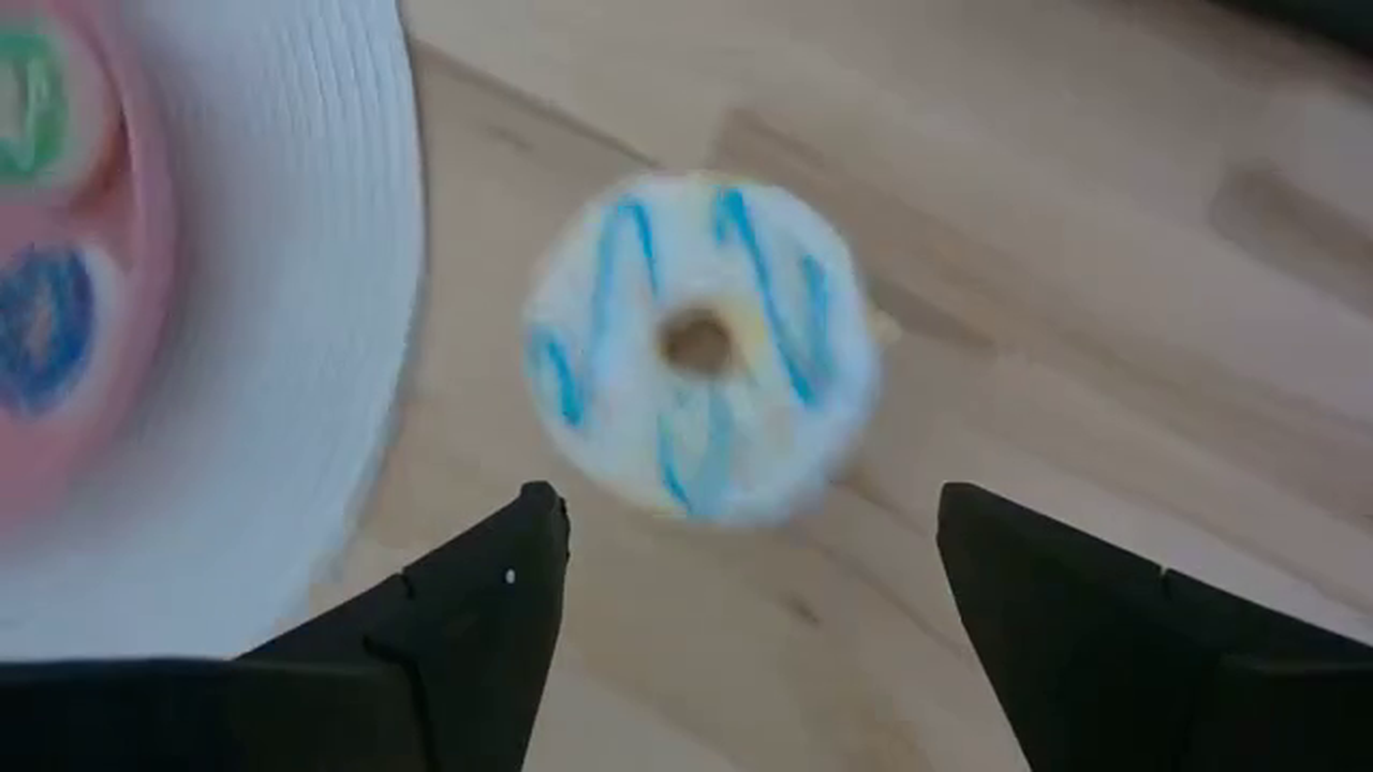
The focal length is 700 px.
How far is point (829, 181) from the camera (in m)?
0.18
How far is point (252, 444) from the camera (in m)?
0.20
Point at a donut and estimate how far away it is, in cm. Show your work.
Pixel: (702, 348)
Endpoints: (524, 349), (876, 349)
Size in pixels = 876 - 524 = 352 px
Physical size: about 8.0 cm
Distance = focal length * physical size / size in pixels = 700 * 8.0 / 352 = 15.9 cm
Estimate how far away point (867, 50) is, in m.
0.18
